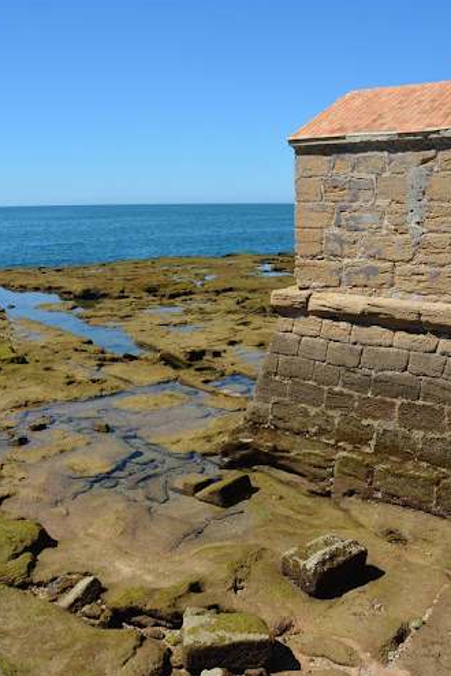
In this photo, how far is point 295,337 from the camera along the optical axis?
28.2ft

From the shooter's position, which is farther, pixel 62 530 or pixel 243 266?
pixel 243 266

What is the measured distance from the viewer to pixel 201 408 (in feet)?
42.3

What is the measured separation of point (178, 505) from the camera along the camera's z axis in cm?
863

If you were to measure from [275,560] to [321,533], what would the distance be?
886 mm

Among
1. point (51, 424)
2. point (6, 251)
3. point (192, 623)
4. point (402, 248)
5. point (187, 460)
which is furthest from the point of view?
point (6, 251)

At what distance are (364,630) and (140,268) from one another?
117 ft

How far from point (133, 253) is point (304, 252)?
5671 cm

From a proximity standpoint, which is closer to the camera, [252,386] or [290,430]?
[290,430]

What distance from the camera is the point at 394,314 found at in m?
7.54

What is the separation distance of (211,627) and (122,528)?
9.37 feet

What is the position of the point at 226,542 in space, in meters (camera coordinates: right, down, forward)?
(0.01, 2.36, 7.48)

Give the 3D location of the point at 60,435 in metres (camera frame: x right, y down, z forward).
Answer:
(-2.92, 1.73, 11.49)

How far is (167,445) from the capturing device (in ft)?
35.7

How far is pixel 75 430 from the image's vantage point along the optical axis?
464 inches

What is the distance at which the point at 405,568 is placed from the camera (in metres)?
6.62

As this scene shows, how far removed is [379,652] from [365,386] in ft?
10.9

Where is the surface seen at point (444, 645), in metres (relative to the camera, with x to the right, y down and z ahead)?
(1.83, 2.56, 5.36)

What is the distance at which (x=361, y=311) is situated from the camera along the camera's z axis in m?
7.78

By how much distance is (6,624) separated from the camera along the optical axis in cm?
570

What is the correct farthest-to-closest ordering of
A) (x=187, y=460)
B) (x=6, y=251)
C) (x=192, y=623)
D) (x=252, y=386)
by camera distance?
(x=6, y=251) → (x=252, y=386) → (x=187, y=460) → (x=192, y=623)

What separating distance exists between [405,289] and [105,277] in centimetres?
3021

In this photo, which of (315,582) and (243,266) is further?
(243,266)
